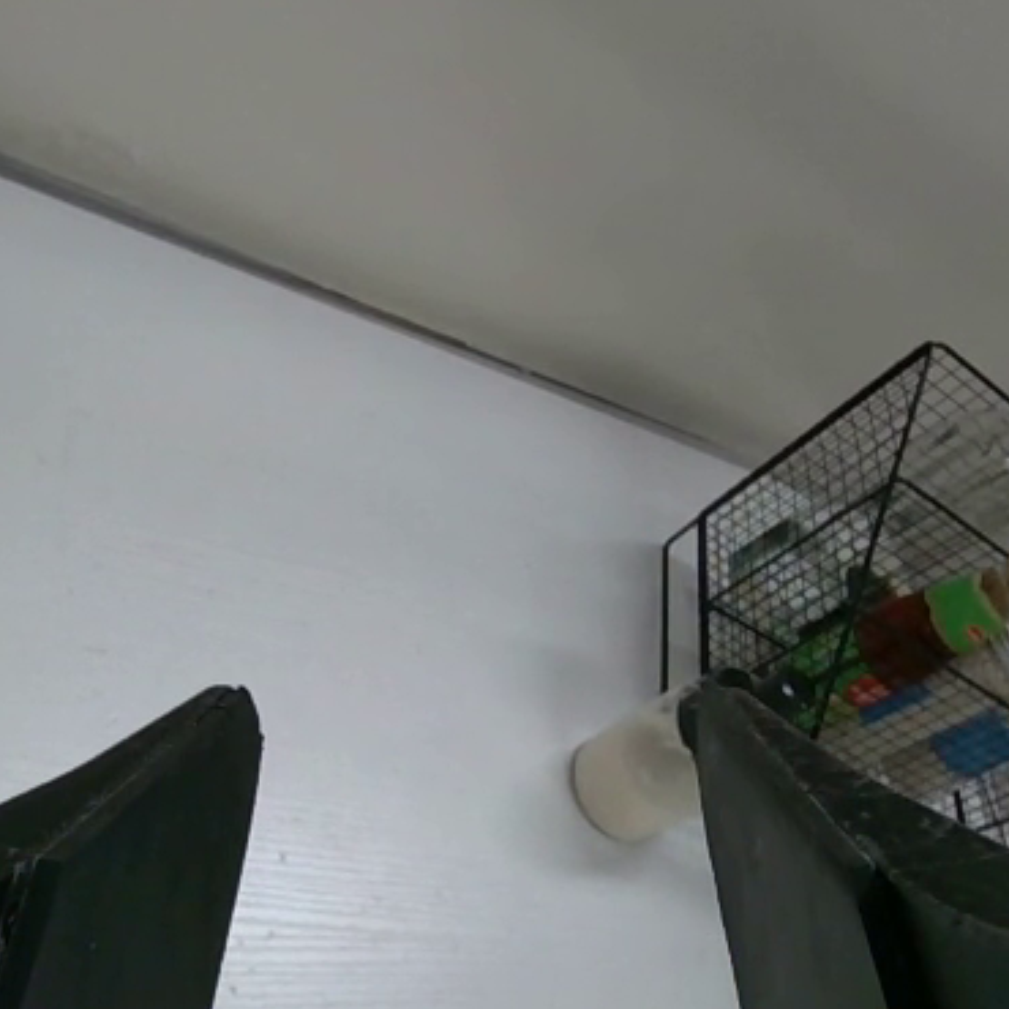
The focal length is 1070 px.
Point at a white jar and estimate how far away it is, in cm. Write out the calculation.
Pixel: (628, 773)
Edge pixels: (621, 718), (675, 825)
Span in pixels = sqrt((675 - 621)**2 + (825 - 718)**2) = 120 px
Actual span ~ 6.4 cm
Depth = focal length * actual span / span in pixels = 1070 * 6.4 / 120 = 57.1 cm
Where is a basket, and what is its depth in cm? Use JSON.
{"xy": [923, 631], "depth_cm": 60.3}
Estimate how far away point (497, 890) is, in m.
0.53
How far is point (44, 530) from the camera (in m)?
0.48
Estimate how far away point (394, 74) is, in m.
0.58
